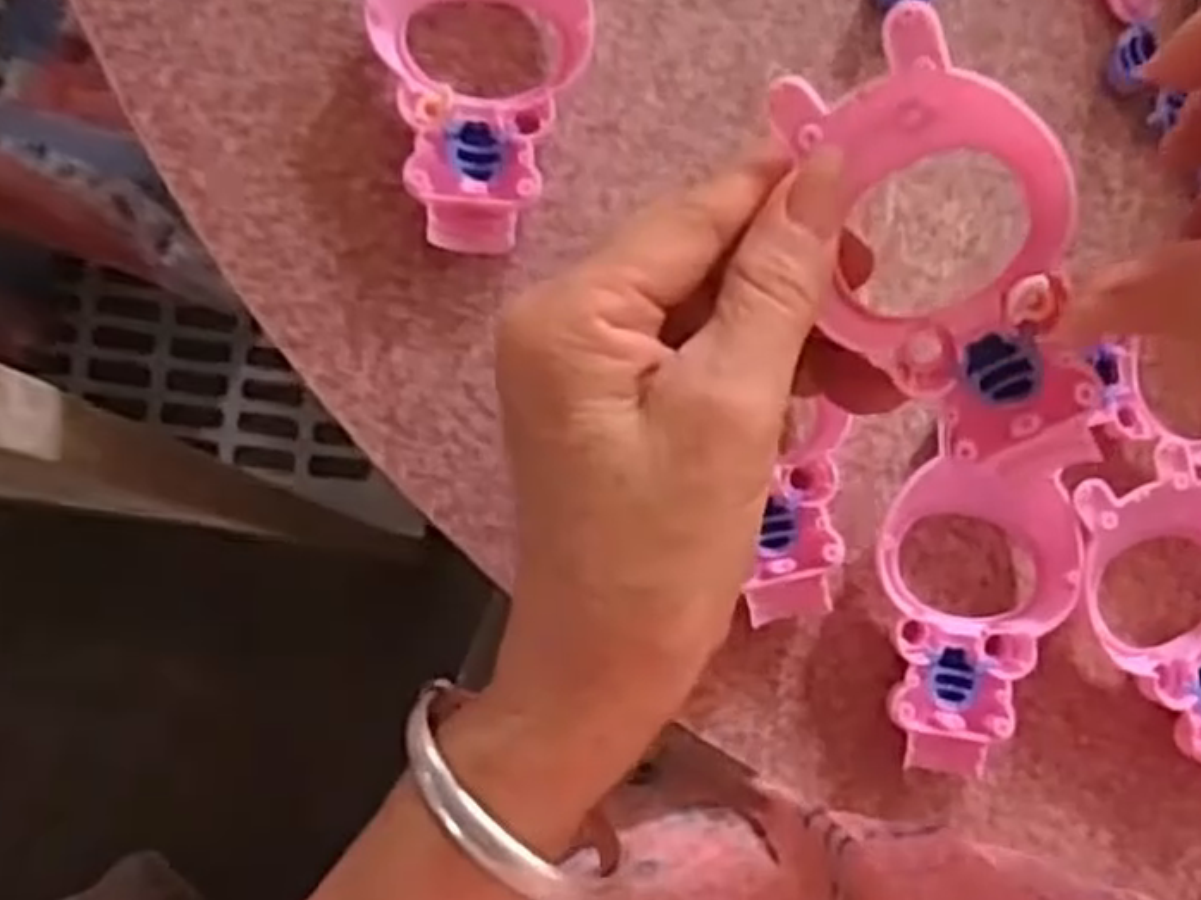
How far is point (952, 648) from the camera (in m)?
0.35
